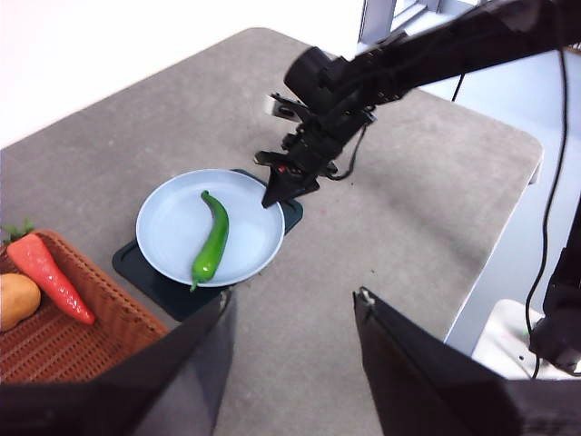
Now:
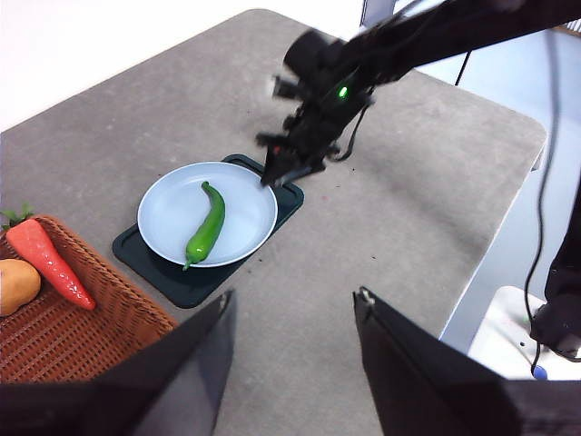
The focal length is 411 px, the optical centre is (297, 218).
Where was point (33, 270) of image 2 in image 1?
[33, 284]
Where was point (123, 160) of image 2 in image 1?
[123, 175]
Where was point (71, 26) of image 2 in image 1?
[74, 44]
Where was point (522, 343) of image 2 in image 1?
[521, 357]
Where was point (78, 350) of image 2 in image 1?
[77, 364]
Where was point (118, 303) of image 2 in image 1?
[118, 318]
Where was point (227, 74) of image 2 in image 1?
[227, 91]
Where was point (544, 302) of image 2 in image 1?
[542, 315]
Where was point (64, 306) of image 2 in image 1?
[64, 321]
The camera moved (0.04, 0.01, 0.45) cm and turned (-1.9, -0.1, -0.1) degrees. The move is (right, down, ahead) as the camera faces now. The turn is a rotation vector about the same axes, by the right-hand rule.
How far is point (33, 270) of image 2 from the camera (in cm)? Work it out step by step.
Match in image 1: (33, 284)
Lens distortion: small
Without the rotation = (33, 284) rotated by (1.9, 0.1, 0.1) degrees = (35, 270)
Parallax in x = 35 - 33 = 2 px, too small to triangulate
Depth by eye ≈ 50.2 cm
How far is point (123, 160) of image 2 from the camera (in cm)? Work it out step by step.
Match in image 1: (123, 175)
Lens distortion: small
Without the rotation = (123, 175) rotated by (1.9, 0.1, 0.1) degrees = (123, 161)
Parallax in y = 161 - 160 = 1 px, too small to triangulate
Depth by eye ≈ 71.0 cm
